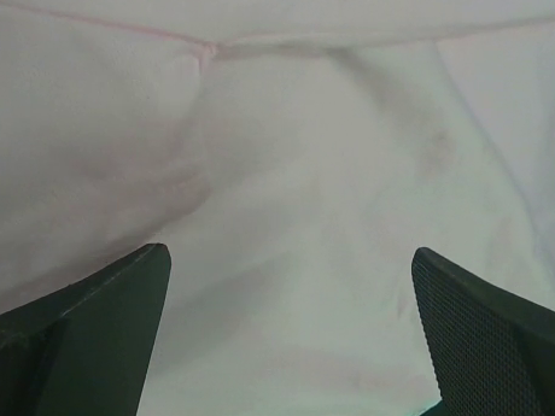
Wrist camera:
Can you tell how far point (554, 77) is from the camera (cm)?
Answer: 26.9 centimetres
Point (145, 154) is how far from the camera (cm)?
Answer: 15.6 centimetres
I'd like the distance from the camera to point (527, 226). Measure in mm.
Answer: 319 millimetres
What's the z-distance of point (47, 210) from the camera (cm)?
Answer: 14.6 centimetres
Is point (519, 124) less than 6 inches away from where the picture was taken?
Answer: no
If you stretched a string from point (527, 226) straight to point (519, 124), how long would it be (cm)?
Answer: 8.5 centimetres
